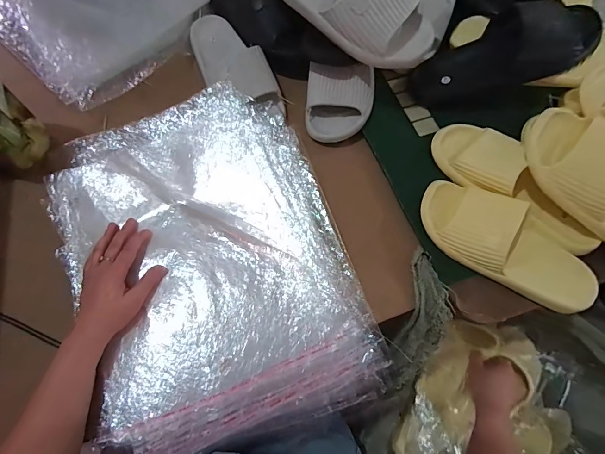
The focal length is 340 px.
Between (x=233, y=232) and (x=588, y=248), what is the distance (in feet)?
1.635

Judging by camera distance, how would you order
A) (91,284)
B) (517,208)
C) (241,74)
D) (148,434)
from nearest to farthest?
(148,434)
(91,284)
(517,208)
(241,74)

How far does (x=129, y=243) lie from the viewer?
0.458 metres

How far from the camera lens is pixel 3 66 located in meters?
0.741

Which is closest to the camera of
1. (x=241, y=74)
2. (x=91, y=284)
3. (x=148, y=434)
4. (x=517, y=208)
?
(x=148, y=434)

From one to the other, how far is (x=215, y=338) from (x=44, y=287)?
1.075 ft

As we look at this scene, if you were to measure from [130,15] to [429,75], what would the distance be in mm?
542

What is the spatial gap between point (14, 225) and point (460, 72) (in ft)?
2.416

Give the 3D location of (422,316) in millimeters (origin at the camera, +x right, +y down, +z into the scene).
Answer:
(168, 130, 497)

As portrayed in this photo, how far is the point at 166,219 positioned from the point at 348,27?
37.3 centimetres

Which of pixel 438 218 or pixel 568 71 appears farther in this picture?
pixel 568 71

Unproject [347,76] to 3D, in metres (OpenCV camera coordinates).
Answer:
(0.067, -0.233, 0.560)

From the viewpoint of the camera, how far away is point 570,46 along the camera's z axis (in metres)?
0.569

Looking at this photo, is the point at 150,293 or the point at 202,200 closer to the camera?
the point at 150,293

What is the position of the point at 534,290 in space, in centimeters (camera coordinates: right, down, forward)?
(31.4, 9.0, 49.6)

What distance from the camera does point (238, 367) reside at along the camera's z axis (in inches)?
16.45

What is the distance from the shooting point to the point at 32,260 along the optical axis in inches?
19.71

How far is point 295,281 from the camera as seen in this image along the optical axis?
461 millimetres

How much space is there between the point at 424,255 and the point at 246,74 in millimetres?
398

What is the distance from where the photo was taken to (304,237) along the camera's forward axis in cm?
49.0

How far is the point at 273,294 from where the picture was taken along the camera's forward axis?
0.454m

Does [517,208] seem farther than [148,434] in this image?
Yes

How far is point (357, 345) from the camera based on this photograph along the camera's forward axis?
446 millimetres
